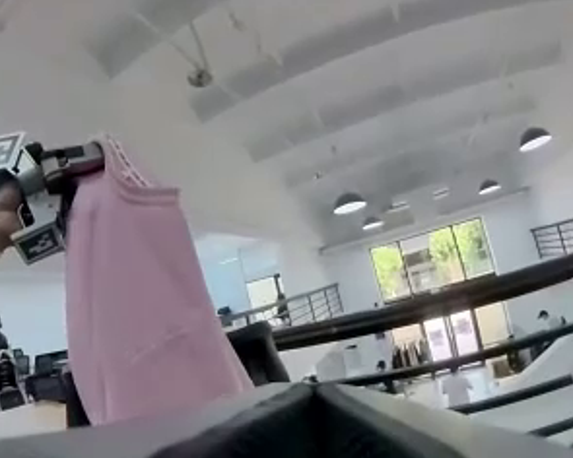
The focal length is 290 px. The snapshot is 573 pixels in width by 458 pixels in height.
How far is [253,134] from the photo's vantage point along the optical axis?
506.5cm

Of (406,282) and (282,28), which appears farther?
(406,282)

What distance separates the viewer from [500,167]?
19.760 feet

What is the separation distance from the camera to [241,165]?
528.0 cm

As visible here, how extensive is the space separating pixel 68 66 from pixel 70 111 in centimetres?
48.7

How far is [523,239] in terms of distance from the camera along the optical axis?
5.93m

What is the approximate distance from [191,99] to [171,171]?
109.2 centimetres

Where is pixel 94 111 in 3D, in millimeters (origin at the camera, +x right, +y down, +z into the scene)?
(-1999, -1215, 2684)

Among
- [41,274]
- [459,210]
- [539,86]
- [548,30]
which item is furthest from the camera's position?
[459,210]

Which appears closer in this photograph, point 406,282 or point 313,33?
point 313,33

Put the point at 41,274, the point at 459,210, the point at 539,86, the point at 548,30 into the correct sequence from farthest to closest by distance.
the point at 459,210, the point at 41,274, the point at 539,86, the point at 548,30

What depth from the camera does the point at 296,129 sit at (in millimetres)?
5164

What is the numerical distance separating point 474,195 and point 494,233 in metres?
1.10

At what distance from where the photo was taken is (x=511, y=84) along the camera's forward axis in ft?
13.71

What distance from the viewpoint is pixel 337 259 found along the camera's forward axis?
24.789ft

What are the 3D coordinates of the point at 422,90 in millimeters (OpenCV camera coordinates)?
(2252, -2377, 4387)

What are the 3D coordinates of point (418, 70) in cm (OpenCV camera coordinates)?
(203.0, -252.3, 403.3)

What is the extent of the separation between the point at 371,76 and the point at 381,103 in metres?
0.69

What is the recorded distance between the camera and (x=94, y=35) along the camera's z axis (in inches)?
93.07

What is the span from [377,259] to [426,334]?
334.8 centimetres

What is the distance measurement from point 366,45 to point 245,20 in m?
1.50

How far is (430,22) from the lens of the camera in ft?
9.66
